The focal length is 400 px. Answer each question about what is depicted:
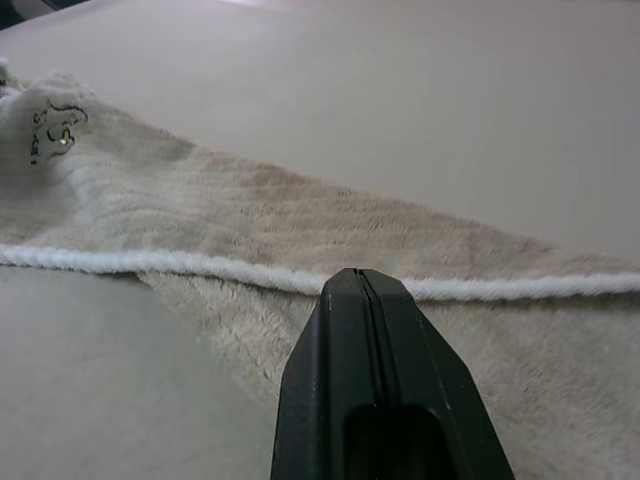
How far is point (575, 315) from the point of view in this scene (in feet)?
0.367

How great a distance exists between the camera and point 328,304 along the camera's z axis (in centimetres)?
7.1

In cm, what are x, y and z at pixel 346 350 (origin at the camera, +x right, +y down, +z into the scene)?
(0.5, 1.8, 6.3)

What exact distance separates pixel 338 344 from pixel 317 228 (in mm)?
87

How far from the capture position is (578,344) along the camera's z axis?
0.349 ft

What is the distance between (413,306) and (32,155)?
0.736 ft

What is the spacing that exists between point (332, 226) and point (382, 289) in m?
0.072

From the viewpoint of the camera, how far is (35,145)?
0.213m

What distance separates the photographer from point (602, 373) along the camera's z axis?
101 millimetres

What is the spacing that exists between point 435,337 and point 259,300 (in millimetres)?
68

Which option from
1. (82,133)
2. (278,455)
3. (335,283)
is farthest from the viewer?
(82,133)

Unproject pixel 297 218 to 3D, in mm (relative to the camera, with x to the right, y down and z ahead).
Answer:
(-7, -8, 155)

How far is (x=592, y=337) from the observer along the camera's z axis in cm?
10.7

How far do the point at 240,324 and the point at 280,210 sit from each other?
5.6 cm

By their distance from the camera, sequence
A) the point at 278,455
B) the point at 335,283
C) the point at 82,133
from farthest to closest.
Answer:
1. the point at 82,133
2. the point at 335,283
3. the point at 278,455

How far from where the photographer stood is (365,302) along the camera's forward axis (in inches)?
2.90

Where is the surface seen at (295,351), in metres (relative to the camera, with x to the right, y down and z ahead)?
(-0.004, 0.020, 0.072)

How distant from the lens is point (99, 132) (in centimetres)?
21.8

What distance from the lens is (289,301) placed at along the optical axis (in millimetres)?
123

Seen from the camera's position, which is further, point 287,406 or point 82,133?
point 82,133
